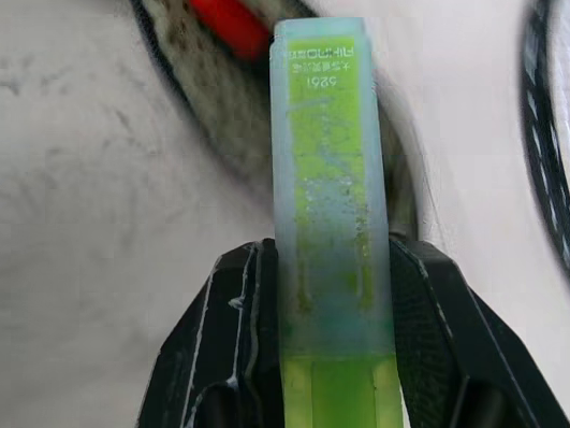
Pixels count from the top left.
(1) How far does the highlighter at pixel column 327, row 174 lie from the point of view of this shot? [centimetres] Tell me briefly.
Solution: Maybe 9.1 centimeters.
